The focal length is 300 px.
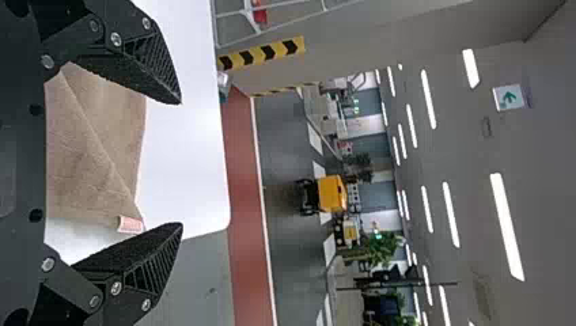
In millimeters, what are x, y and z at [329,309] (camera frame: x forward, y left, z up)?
(5897, -741, -2961)

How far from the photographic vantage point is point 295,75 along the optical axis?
282.4 cm

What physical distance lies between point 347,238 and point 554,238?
6.067 m

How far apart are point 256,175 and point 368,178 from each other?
30.235 ft

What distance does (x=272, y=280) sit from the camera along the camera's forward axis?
124.99 inches

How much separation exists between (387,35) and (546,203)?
2.157 meters

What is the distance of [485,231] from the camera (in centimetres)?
431.1

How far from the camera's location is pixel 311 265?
5105 millimetres

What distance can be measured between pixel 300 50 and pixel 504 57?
88.01 inches

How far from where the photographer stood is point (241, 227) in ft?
8.612

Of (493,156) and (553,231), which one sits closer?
(553,231)

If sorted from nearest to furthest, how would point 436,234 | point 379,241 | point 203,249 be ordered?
point 203,249 → point 436,234 → point 379,241

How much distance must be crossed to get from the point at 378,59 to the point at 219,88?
145.6 centimetres

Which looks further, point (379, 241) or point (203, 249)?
point (379, 241)

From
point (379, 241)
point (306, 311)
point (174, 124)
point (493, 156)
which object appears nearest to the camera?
point (174, 124)

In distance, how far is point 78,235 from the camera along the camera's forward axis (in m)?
0.312

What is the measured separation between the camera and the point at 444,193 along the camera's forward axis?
5.936 meters

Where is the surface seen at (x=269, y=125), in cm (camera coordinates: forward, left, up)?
(403.6, 31.2, 49.3)

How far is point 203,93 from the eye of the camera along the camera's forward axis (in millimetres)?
611

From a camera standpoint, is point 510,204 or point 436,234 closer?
point 510,204

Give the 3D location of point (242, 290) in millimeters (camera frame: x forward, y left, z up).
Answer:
(2469, 420, -1078)

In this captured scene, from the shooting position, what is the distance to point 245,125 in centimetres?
313.7

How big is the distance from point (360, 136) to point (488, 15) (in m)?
9.609
